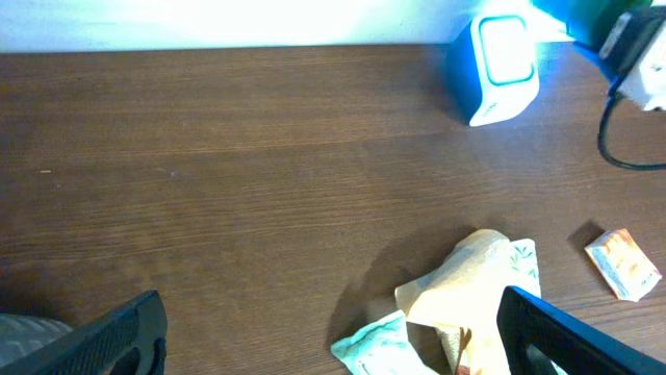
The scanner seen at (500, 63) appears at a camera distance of 41.9cm.
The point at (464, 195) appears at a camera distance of 43.7cm.
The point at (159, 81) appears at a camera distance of 41.2cm.
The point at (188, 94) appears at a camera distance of 41.4cm.
